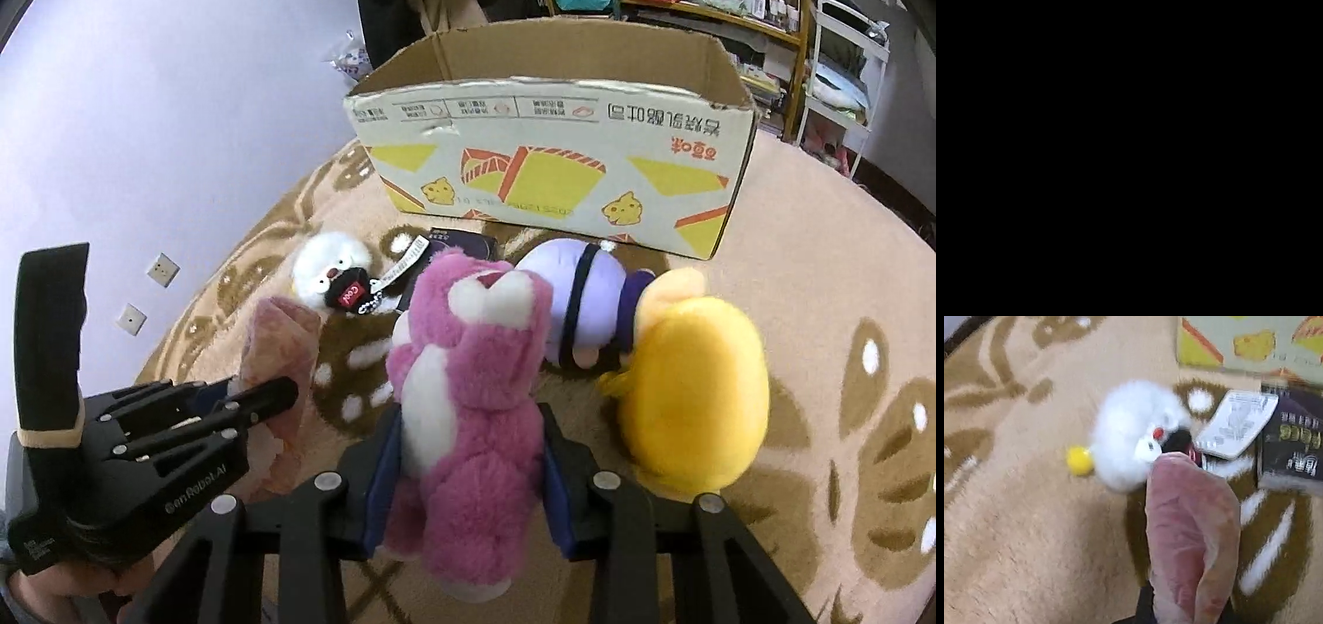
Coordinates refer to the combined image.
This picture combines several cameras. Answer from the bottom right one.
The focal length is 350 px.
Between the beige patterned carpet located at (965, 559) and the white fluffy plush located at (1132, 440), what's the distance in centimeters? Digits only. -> 12.1
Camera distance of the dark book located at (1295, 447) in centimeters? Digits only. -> 17.8
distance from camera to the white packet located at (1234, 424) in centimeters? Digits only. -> 19.7
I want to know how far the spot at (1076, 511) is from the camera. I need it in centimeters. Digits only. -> 19.6
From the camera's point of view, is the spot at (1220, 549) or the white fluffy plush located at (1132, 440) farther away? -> white fluffy plush located at (1132, 440)
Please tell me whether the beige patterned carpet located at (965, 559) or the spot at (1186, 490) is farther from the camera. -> beige patterned carpet located at (965, 559)
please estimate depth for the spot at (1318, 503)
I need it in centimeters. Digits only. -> 18.6
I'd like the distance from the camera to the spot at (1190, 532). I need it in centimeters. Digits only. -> 9.9
